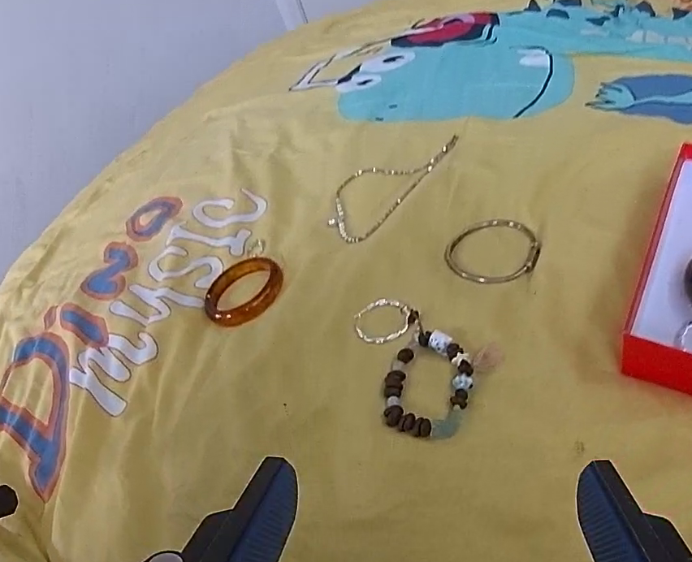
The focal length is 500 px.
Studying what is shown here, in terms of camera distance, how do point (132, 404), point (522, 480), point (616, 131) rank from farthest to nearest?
point (616, 131) → point (132, 404) → point (522, 480)

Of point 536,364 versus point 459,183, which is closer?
point 536,364

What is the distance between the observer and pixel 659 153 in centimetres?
36.5

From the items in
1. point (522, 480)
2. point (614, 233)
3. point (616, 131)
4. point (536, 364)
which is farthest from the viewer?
point (616, 131)

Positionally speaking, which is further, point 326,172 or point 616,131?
point 326,172

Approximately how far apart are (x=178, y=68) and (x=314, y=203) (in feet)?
5.68

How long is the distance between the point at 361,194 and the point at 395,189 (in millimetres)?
33

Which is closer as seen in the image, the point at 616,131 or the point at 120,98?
the point at 616,131

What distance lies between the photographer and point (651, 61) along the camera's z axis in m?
0.50

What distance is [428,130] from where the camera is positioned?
51.9 centimetres

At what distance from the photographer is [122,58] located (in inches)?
63.76

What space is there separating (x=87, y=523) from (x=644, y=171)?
51.2cm

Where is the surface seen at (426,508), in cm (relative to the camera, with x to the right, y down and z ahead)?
(3.8, 11.5, 23.4)

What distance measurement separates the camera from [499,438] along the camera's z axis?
0.25m

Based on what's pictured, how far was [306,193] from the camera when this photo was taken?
1.676 feet

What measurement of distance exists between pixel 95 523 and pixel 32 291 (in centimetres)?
46.7

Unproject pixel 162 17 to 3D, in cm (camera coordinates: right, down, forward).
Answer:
(-78.2, -107.1, 174.6)

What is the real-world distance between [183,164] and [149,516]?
54.3 cm

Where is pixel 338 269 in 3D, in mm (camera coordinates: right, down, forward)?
(-6, -10, 406)

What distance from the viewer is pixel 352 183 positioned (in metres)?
0.49

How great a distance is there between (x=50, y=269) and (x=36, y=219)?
94.5 cm

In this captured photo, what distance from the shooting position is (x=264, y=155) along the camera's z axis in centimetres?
61.2

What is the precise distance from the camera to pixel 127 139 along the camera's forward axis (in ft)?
5.58
